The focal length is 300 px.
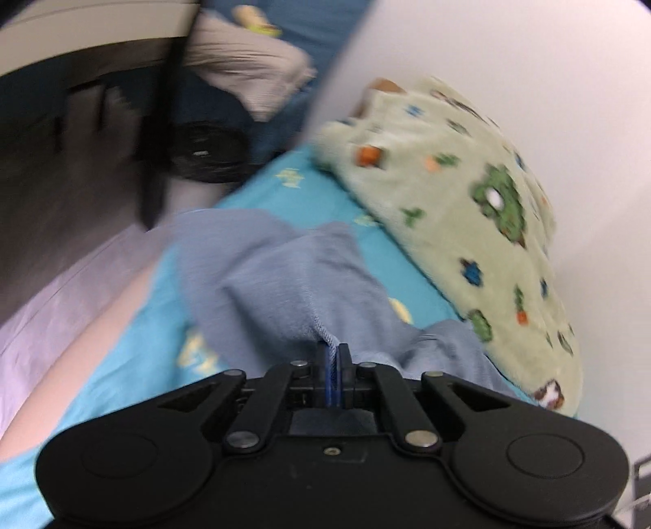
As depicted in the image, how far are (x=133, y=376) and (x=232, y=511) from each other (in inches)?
9.36

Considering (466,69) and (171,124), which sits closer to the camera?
(171,124)

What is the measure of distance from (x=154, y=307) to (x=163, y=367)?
0.207ft

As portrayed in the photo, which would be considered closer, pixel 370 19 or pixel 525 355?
pixel 525 355

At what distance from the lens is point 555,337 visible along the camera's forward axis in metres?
0.57

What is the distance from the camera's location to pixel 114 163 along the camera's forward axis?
78.2cm

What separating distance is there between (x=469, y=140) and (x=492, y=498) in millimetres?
695

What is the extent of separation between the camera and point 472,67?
29.13 inches

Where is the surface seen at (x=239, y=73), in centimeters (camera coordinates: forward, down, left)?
(57.4, -49.0, 22.2)

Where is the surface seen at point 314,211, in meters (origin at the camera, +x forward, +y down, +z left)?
(0.491, -0.111, 0.031)

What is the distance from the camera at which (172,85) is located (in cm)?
44.5

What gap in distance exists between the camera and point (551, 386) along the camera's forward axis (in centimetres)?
48.7

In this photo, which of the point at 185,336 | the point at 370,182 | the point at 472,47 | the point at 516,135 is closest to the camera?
the point at 185,336

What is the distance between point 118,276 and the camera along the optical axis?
0.61 metres

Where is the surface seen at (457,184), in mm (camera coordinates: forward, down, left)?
(531, -183, -243)

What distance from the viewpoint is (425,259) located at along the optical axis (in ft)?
1.69

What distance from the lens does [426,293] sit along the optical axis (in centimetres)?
50.3

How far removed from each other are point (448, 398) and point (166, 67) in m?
0.65

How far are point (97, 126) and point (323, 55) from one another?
0.91 m

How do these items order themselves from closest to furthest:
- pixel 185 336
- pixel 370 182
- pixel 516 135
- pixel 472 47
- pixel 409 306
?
pixel 185 336 < pixel 409 306 < pixel 370 182 < pixel 472 47 < pixel 516 135

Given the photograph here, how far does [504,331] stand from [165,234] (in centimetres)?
87.1

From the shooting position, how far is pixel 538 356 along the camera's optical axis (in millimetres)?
503

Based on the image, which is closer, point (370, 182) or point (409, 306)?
point (409, 306)
